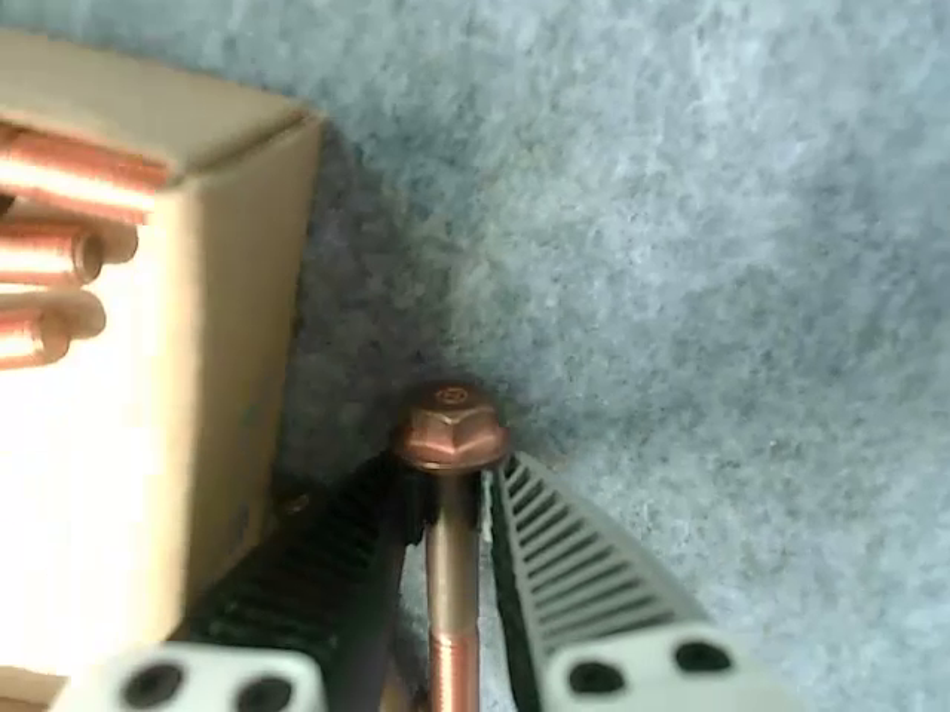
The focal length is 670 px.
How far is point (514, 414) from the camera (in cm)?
12.6
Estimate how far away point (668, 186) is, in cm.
10.7
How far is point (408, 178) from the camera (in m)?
0.107
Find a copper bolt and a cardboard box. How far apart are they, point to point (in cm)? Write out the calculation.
Copper bolt: pixel (449, 433), depth ≈ 10.9 cm
Cardboard box: pixel (223, 371), depth ≈ 7.6 cm
Gap in the image plane ≈ 2.7 cm
Depth gap = 10.9 − 7.6 = 3.3 cm
Total distance = √(gap in the image plane² + depth gap²) = √(2.7² + 3.3²) = 4.3 cm
